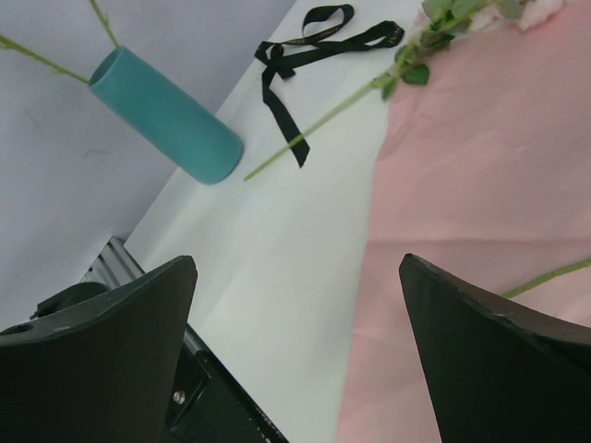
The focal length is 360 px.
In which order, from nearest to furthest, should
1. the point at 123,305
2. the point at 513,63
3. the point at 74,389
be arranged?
the point at 74,389 → the point at 123,305 → the point at 513,63

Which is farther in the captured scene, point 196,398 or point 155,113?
point 155,113

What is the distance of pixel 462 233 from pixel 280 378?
228 mm

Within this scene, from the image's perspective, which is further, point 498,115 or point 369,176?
point 369,176

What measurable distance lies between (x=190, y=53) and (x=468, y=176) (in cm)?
55.1

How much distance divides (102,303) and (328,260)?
1.034 ft

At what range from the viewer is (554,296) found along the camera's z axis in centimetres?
26.9

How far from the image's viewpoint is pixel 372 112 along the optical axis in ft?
1.522

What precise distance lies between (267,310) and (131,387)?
324mm

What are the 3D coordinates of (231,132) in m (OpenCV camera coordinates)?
(-0.108, -0.145, 0.568)

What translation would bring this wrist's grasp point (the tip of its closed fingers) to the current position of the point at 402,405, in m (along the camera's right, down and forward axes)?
(0.085, 0.131, 0.143)

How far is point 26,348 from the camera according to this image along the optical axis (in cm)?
5.9

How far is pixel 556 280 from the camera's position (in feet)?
0.893

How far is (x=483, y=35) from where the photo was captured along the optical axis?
1.373 ft

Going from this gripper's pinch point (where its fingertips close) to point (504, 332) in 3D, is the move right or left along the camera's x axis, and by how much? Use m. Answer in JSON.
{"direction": "right", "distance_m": 0.044}

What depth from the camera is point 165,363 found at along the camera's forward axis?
117mm

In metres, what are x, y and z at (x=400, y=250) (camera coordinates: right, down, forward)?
(0.098, 0.026, 0.353)

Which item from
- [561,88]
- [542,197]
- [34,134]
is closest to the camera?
[542,197]

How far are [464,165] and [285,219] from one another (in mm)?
215

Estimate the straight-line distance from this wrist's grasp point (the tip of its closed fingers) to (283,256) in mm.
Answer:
289

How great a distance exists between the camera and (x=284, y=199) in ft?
1.571

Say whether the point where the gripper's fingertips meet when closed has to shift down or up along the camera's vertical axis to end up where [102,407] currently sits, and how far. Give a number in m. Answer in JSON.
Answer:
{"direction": "down", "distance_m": 0.025}

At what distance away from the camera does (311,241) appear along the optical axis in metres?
0.422

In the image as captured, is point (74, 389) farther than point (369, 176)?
No

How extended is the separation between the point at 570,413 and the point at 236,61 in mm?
769

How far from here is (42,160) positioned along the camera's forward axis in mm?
578

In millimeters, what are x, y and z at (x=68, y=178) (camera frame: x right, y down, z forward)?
(-395, -78, 612)
